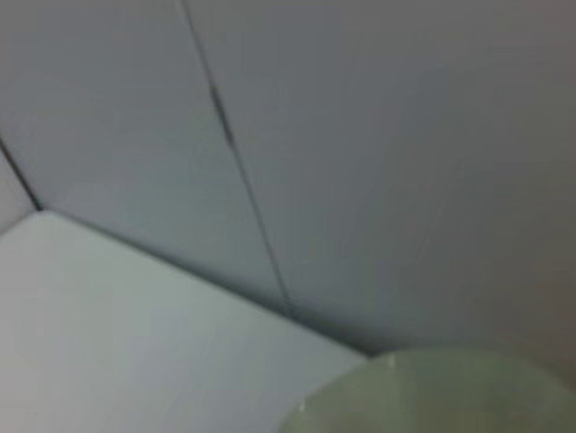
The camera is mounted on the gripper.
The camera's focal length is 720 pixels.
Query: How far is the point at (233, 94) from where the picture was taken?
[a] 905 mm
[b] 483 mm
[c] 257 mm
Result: b
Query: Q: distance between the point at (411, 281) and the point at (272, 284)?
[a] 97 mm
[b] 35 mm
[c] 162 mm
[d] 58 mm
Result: c
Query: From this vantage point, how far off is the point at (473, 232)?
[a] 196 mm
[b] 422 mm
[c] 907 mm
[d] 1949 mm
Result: b
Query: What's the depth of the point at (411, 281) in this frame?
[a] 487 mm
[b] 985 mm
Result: a
